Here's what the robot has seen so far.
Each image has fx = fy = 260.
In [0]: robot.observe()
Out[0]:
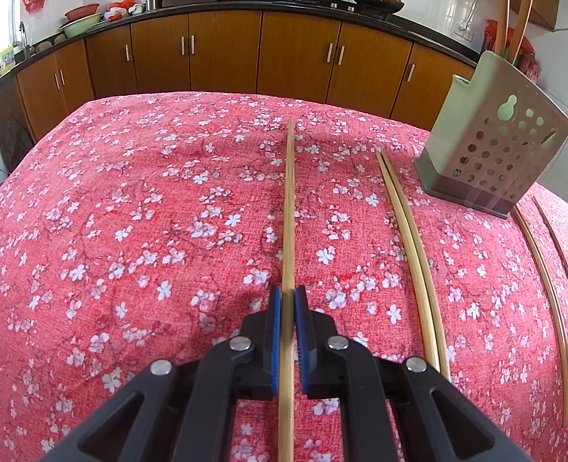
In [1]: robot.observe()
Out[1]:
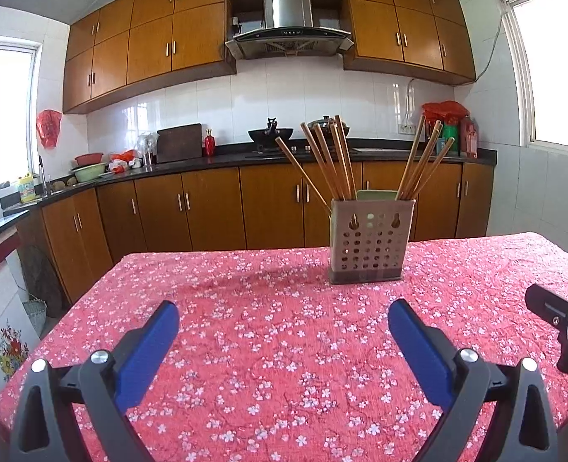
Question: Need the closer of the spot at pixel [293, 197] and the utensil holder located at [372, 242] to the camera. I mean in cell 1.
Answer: The utensil holder located at [372, 242].

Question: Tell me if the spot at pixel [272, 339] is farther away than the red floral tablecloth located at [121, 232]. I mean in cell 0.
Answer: No.

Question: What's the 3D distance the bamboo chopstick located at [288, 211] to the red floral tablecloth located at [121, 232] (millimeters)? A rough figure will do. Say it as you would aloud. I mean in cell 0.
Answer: One hundred ten millimetres.

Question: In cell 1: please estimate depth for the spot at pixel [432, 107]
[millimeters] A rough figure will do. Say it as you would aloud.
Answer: One thousand seven hundred twenty-five millimetres.

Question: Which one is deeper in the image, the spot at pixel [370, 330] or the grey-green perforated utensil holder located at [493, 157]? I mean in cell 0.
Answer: The grey-green perforated utensil holder located at [493, 157].

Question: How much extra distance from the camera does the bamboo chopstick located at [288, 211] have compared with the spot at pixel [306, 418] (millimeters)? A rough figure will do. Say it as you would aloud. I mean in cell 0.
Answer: Seventy millimetres.

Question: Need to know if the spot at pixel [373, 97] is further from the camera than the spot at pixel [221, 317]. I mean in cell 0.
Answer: Yes.

